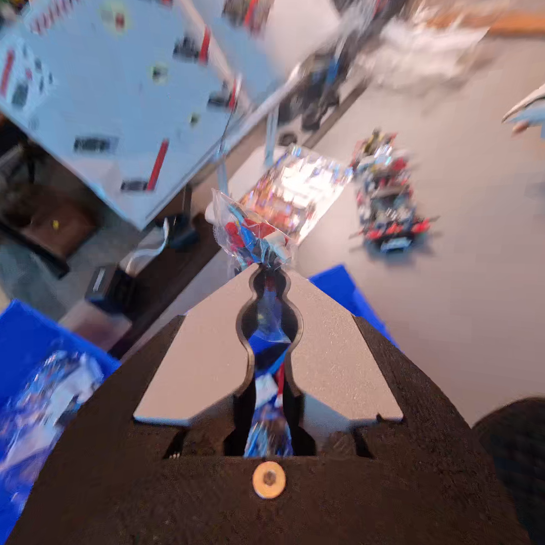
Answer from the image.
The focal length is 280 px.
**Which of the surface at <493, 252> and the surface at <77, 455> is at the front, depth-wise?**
surface at <77, 455>

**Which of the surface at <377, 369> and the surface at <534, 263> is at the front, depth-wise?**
surface at <377, 369>

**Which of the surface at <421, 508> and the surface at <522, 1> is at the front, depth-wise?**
surface at <421, 508>

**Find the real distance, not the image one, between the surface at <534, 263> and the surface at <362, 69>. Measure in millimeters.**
535

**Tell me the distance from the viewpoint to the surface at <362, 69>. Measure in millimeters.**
648

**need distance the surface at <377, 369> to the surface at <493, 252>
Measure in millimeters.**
429

